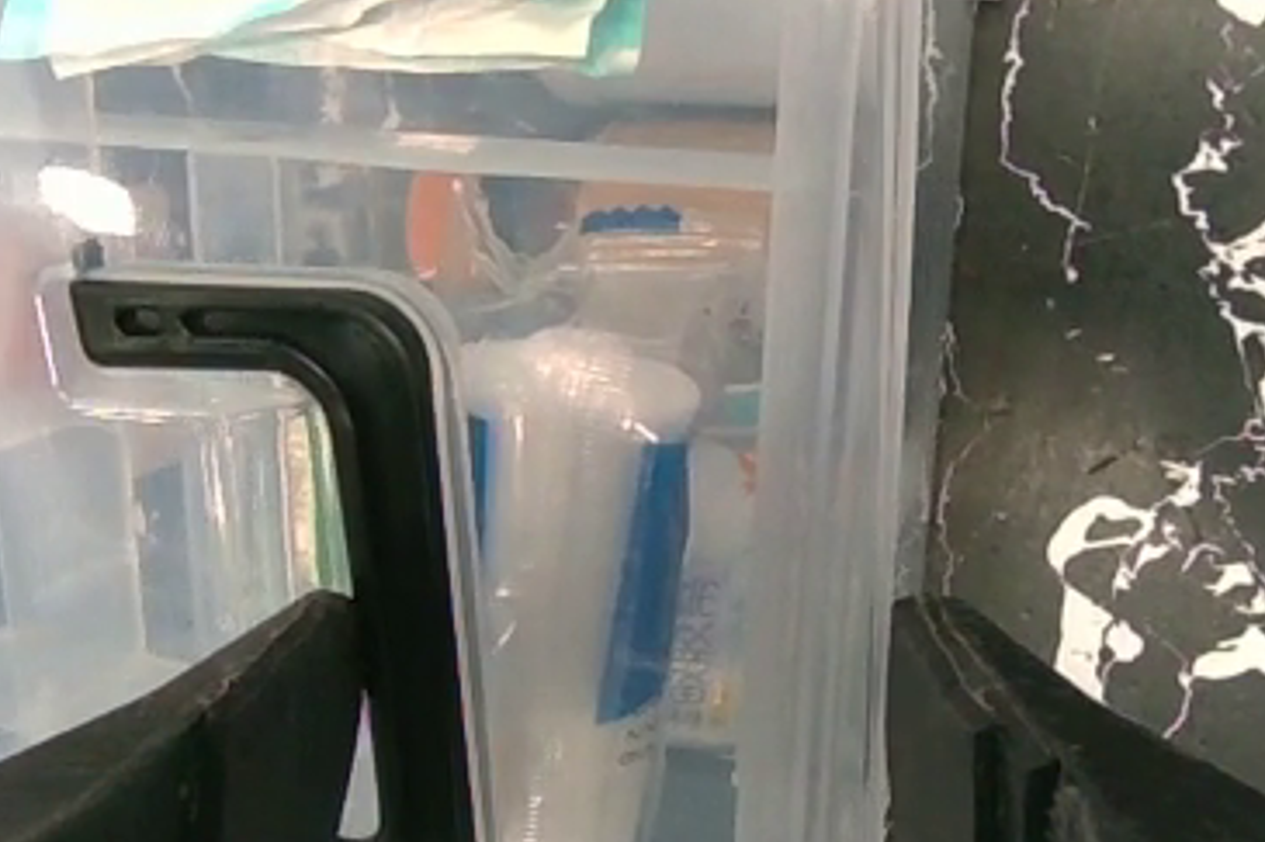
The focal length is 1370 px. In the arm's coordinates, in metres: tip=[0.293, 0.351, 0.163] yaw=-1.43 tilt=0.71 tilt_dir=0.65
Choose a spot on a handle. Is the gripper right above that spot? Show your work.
Handle: at (344, 341)
Going straight down, the gripper lands at: (693, 562)
Error right in the picture ~ -0.024 m
Error up in the picture ~ 0.032 m
Picture right, in the arm's axes = (cos(yaw), sin(yaw)) = (cos(-1.43), sin(-1.43)) = (0.140, -0.990)
Picture up, in the arm's axes = (-sin(yaw), cos(yaw)) = (0.990, 0.140)
Move = error right * picture right + error up * picture up = -0.024 * (0.140, -0.990) + 0.032 * (0.990, 0.140) = (0.028, 0.028) m
New position = tip + move = (0.293, 0.351) + (0.028, 0.028) = (0.321, 0.379) m
Distance to move = sqrt(0.028**2 + 0.028**2) = 0.040 m
Lined up (within 0.02 m)? 0.040 >= 0.02, so no
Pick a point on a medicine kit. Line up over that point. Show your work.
Medicine kit: at (462, 1)
Going straight down, the gripper lands at: (693, 562)
Error right in the picture ~ -0.031 m
Error up in the picture ~ 0.066 m
Picture right, in the arm's axes = (cos(yaw), sin(yaw)) = (cos(-1.43), sin(-1.43)) = (0.140, -0.990)
Picture up, in the arm's axes = (-sin(yaw), cos(yaw)) = (0.990, 0.140)
Move = error right * picture right + error up * picture up = -0.031 * (0.140, -0.990) + 0.066 * (0.990, 0.140) = (0.061, 0.040) m
New position = tip + move = (0.293, 0.351) + (0.061, 0.040) = (0.354, 0.391) m
Distance to move = sqrt(0.061**2 + 0.040**2) = 0.073 m
Lined up before the move (within 0.02 m)? 0.073 >= 0.02, so no
